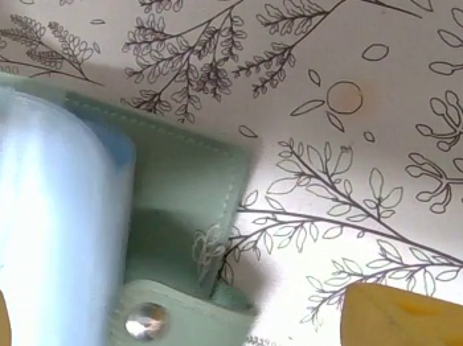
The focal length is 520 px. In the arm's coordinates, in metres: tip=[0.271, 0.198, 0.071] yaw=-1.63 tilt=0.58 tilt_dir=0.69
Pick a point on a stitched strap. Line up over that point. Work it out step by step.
Stitched strap: at (205, 332)
Where the gripper would land: (257, 233)
Offset right in the picture ~ -0.010 m
Offset up in the picture ~ -0.023 m
Picture right, in the arm's axes = (cos(yaw), sin(yaw)) = (cos(-1.63), sin(-1.63)) = (-0.059, -0.998)
Picture up, in the arm's axes = (-sin(yaw), cos(yaw)) = (0.998, -0.059)
Move = offset right * picture right + offset up * picture up = -0.010 * (-0.059, -0.998) + (-0.023) * (0.998, -0.059) = (-0.022, 0.011) m
Target = tip + move = (0.271, 0.198) + (-0.022, 0.011) = (0.249, 0.209) m
Distance to move = sqrt((-0.022)**2 + 0.011**2) = 0.025 m
Already lined up (within 0.02 m)? 0.025 >= 0.02, so no
